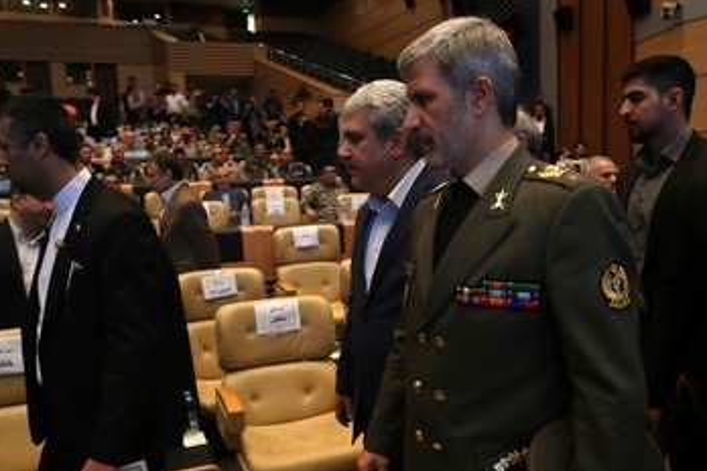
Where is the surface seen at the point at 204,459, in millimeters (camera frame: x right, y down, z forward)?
(-600, 907, 2504)

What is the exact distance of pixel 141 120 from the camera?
14754 mm

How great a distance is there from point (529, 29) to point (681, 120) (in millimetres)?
7495

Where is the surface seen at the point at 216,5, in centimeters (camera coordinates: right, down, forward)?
(-539, -904, 2608)

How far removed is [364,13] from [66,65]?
370 inches

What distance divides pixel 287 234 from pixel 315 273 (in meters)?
0.47

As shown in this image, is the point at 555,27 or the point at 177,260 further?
the point at 555,27

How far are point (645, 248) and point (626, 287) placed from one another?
122cm

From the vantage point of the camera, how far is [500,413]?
1.11 metres

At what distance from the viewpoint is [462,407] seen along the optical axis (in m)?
1.15

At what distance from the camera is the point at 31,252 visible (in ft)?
9.21

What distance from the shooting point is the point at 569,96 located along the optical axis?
27.0ft

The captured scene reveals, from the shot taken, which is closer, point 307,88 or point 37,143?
point 37,143

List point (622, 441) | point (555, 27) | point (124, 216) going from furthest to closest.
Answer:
point (555, 27), point (124, 216), point (622, 441)

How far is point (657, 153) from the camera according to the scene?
232 cm

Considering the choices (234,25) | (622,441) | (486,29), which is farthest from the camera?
(234,25)

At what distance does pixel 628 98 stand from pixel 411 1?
52.1 feet

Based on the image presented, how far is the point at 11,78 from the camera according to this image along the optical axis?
19.7 metres

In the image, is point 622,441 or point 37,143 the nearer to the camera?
point 622,441

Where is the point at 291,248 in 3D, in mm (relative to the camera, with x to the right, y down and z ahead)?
(-438, 104, 4554)

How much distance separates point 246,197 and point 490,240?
5455 mm

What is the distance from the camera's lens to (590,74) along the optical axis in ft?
25.5

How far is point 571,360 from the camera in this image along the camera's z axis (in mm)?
1042
